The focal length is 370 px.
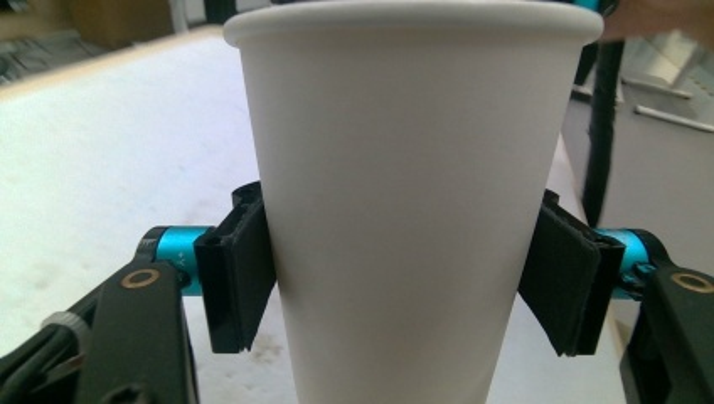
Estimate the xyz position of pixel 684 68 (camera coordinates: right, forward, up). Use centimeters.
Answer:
(289.1, 320.8, 118.1)

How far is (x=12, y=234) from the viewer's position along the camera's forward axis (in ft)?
0.688

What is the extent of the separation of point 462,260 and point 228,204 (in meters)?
0.216

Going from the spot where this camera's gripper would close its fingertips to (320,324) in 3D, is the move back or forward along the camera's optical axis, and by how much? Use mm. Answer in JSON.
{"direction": "back", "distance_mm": 34}

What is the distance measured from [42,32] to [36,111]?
2.616 metres

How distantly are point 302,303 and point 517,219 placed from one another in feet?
0.159

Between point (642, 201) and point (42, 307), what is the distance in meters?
1.958

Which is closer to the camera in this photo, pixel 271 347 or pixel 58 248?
pixel 271 347

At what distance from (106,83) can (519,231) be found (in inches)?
17.39

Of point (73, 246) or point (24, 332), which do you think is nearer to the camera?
point (24, 332)

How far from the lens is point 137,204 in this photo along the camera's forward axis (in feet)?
0.795

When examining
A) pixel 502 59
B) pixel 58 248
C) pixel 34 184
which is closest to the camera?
pixel 502 59

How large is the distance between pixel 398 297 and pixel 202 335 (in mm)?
144

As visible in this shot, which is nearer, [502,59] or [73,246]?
[502,59]

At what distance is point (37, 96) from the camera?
1.104 feet

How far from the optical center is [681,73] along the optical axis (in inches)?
126.87

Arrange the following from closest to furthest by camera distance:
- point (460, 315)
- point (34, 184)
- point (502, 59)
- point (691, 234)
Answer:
point (502, 59), point (460, 315), point (34, 184), point (691, 234)

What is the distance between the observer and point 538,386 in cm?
17.9

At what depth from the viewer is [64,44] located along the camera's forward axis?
2.104 m

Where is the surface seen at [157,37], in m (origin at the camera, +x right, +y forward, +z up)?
(-1.273, 2.309, 1.044)

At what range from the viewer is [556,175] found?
1.155 feet

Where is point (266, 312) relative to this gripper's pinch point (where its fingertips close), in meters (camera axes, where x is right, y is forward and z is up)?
(-0.057, 0.079, -0.051)

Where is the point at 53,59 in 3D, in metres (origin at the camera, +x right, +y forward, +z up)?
(-1.618, 1.928, 0.756)

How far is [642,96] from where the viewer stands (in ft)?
9.118

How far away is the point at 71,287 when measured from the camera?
0.189 meters

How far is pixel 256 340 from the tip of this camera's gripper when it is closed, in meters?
0.107

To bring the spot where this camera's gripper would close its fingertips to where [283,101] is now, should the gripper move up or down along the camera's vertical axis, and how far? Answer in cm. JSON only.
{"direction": "up", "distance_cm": 2.5}
